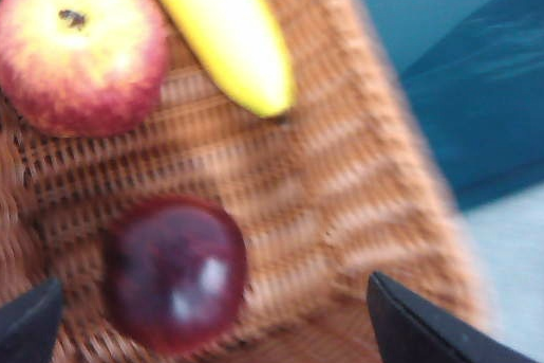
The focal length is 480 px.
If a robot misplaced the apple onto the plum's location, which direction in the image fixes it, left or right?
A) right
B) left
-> B) left
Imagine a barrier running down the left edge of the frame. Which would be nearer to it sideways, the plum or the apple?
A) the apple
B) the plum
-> A) the apple
